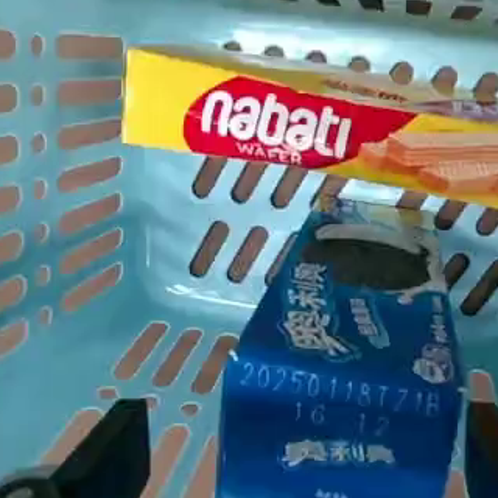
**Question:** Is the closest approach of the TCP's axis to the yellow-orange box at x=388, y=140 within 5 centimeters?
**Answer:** no

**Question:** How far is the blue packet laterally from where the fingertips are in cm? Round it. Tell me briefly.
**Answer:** For the blue packet: 1 centimeter to the right.

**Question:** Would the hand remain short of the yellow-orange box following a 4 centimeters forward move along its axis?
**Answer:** yes

